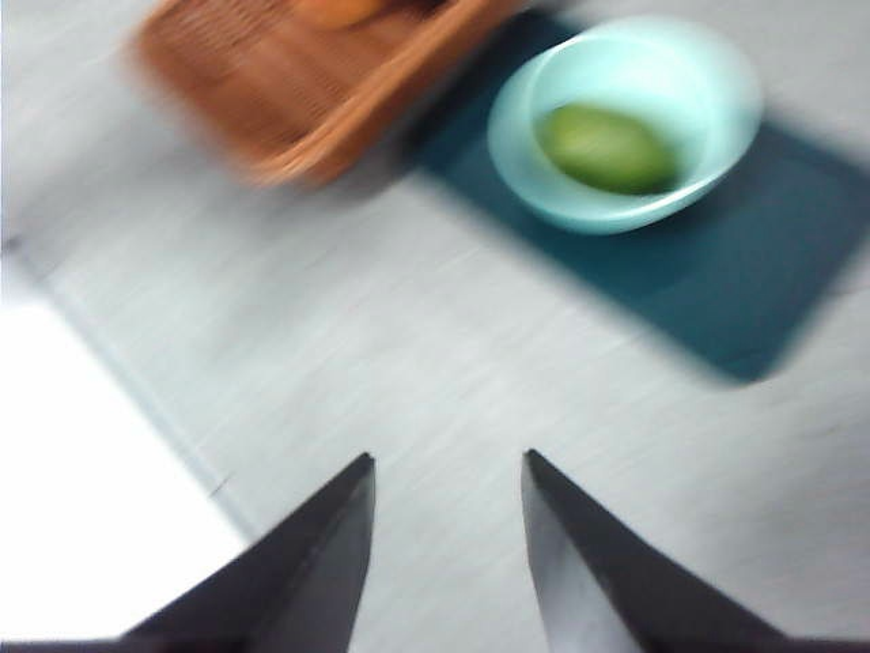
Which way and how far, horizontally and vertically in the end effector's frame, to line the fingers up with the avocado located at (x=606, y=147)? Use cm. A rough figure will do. 9 centimeters to the right and 4 centimeters up
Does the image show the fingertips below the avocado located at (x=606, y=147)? yes
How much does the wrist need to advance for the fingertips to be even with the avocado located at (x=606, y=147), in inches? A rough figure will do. 9 inches
